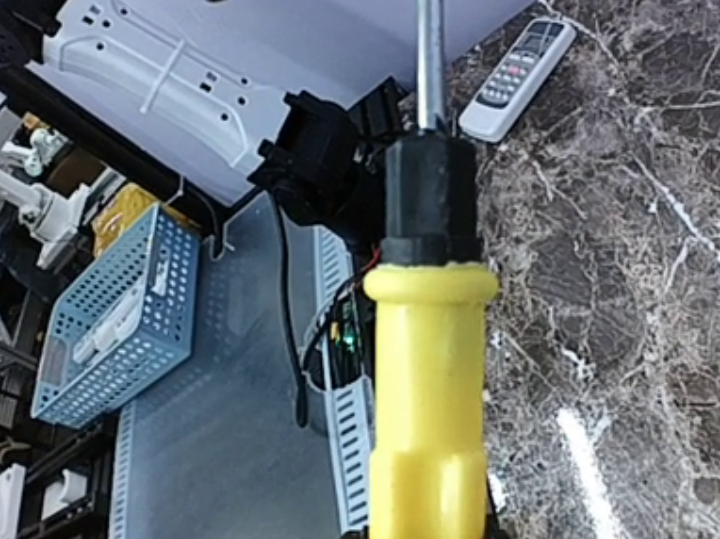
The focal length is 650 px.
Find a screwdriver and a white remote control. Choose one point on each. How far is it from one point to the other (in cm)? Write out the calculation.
Screwdriver: at (430, 285), depth ≈ 8.3 cm
White remote control: at (543, 42), depth ≈ 56.0 cm
Gap across the image ≈ 20.8 cm
Depth gap = 56.0 − 8.3 = 47.7 cm
Total distance = √(gap across the image² + depth gap²) = √(20.8² + 47.7²) = 52.0 cm
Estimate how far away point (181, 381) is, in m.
0.68
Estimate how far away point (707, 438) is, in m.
0.32
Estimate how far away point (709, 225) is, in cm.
38.4
